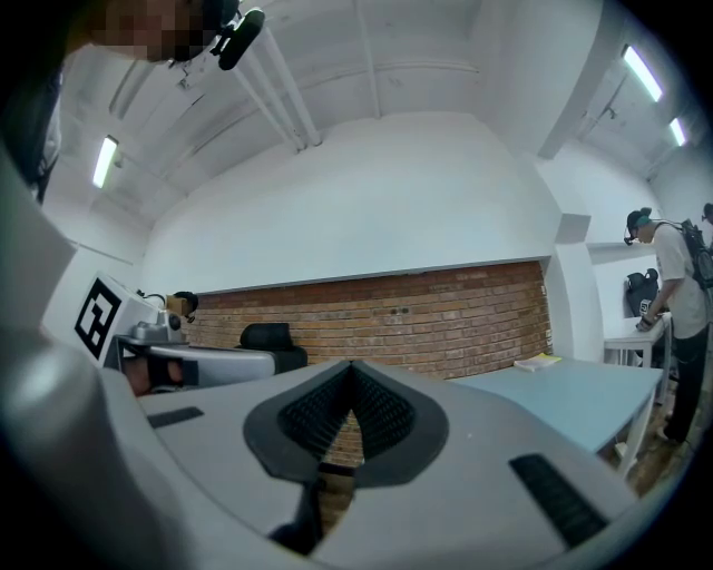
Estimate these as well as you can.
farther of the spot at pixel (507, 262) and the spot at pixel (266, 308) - The spot at pixel (266, 308)
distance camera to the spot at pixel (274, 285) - 1123 millimetres
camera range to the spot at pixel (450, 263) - 876 millimetres
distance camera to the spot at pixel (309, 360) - 1056 millimetres
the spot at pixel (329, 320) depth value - 1094 millimetres
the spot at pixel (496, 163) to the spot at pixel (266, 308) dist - 2164 millimetres
